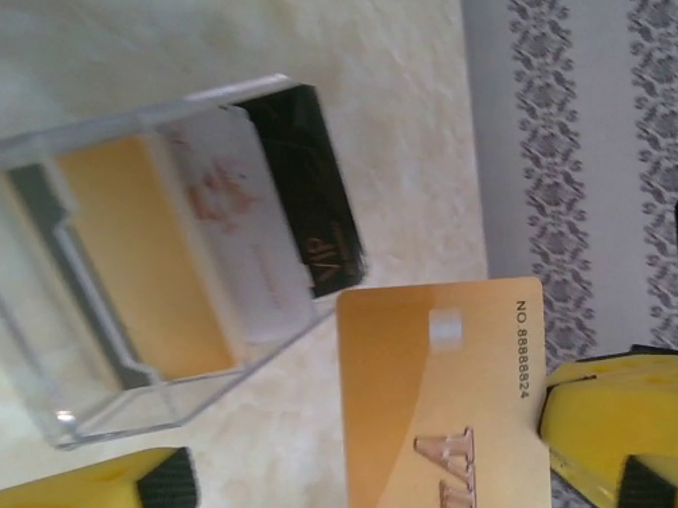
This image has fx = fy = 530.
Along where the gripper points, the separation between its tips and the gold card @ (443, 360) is 39 millimetres.
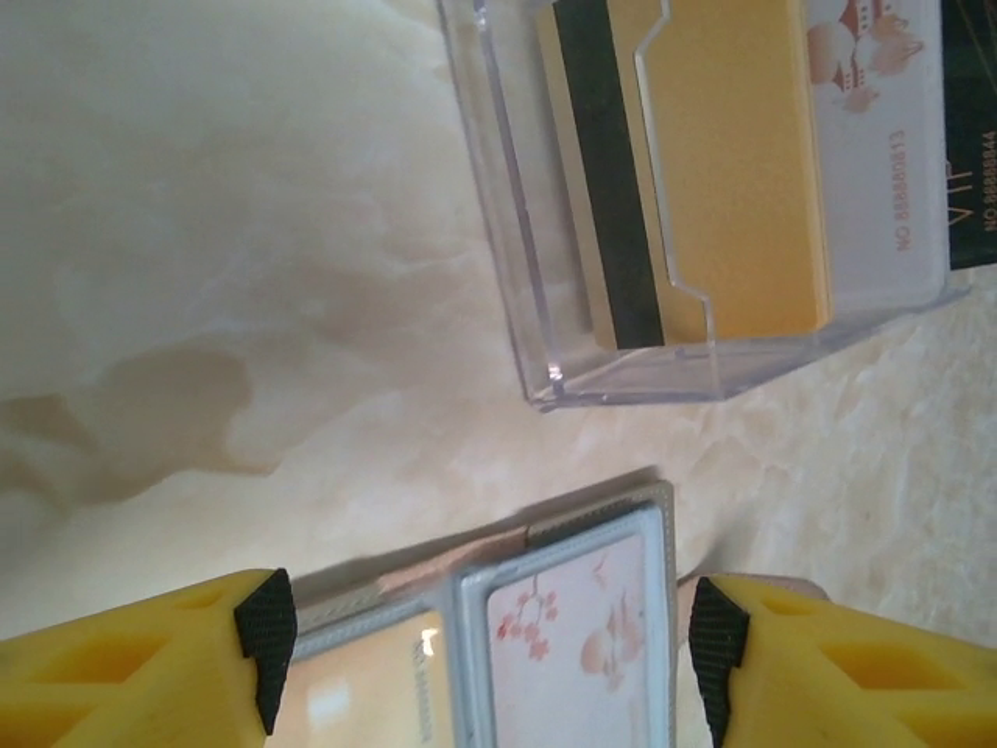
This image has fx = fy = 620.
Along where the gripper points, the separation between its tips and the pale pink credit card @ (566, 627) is 48 millimetres.
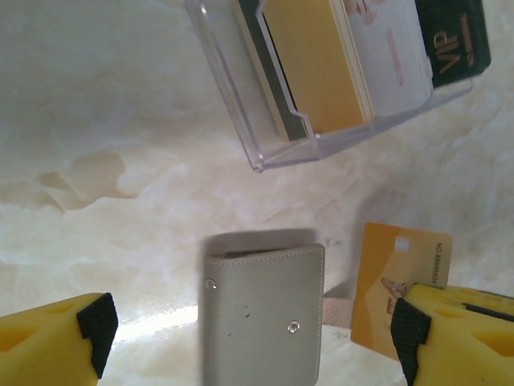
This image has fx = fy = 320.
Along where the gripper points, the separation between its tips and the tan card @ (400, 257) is 97 millimetres.
